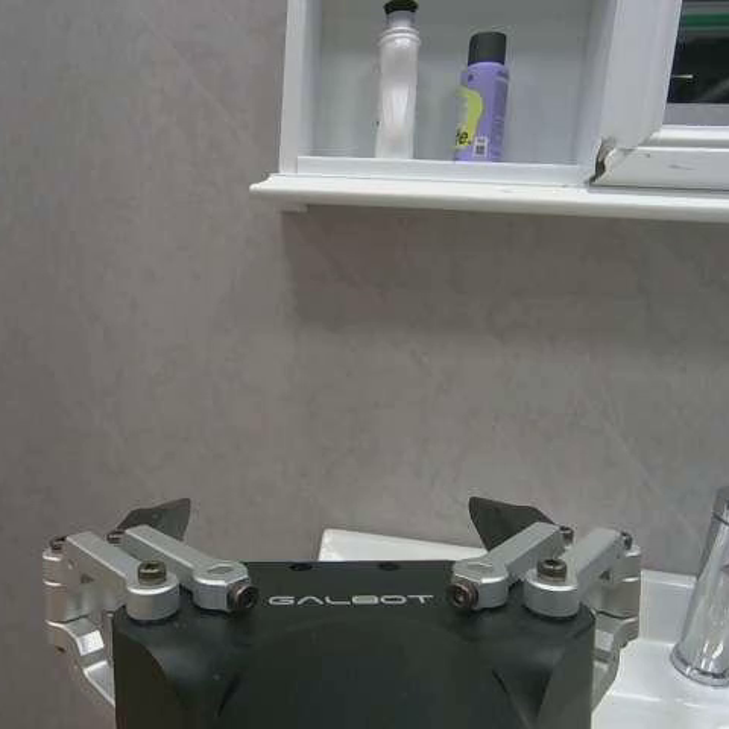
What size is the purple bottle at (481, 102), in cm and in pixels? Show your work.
Physical size ~ 11.6 cm
Edges: (477, 160), (488, 31)
Size in pixels = sqrt((488 - 477)**2 + (160 - 31)**2) = 129 px
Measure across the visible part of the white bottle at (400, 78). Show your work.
Physical size ~ 3.4 cm
Edges: (380, 78), (416, 79)
Size in pixels = sqrt((416 - 380)**2 + (79 - 78)**2) = 36 px
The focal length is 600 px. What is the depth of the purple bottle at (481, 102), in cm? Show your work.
Depth = focal length * physical size / size in pixels = 600 * 11.6 / 129 = 54.0 cm
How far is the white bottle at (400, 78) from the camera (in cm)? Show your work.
Depth = focal length * physical size / size in pixels = 600 * 3.4 / 36 = 56.7 cm
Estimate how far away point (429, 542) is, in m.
0.680
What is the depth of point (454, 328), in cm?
64.3
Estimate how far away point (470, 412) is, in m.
0.654
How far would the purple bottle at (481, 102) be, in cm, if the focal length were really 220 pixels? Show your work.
Depth = focal length * physical size / size in pixels = 220 * 11.6 / 129 = 19.8 cm
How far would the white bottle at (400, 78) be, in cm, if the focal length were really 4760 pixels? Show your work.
Depth = focal length * physical size / size in pixels = 4760 * 3.4 / 36 = 449.6 cm
